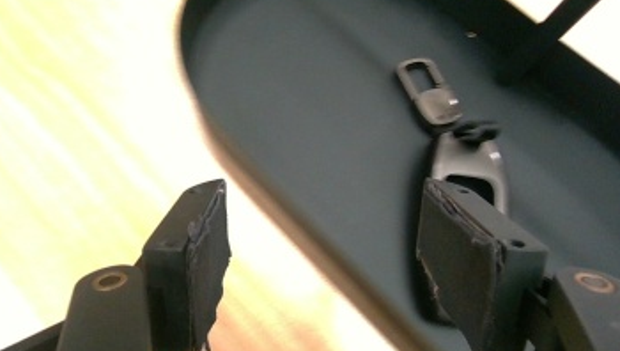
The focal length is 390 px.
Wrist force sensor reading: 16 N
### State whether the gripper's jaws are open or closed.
Open

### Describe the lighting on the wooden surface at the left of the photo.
Very bright, overexposed

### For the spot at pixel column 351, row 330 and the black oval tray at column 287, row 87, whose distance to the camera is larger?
the black oval tray at column 287, row 87

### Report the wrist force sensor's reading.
16 N

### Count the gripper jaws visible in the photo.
There are two gripper jaws visible.

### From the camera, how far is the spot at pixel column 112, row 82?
~20.3 cm

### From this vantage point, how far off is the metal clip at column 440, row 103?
~20.8 cm

